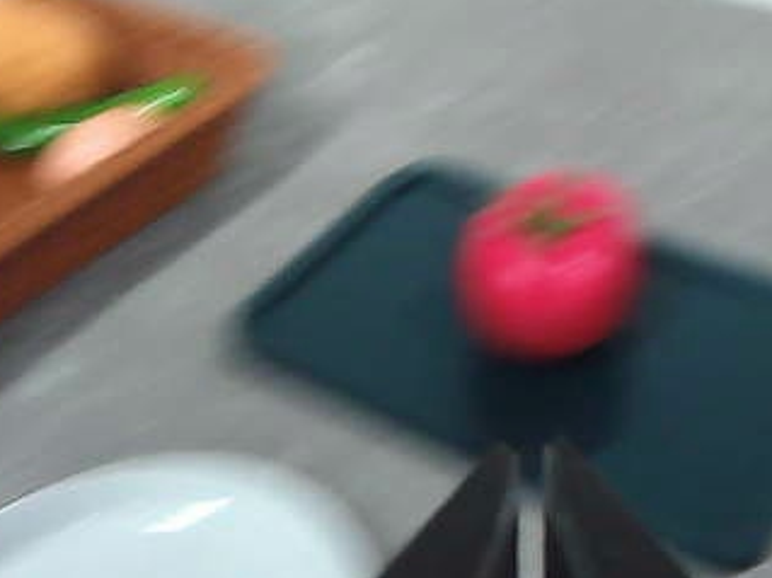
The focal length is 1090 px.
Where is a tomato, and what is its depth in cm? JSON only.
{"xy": [550, 264], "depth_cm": 45.5}
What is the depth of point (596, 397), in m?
0.47
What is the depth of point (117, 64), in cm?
62.8
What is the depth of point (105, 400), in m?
0.48
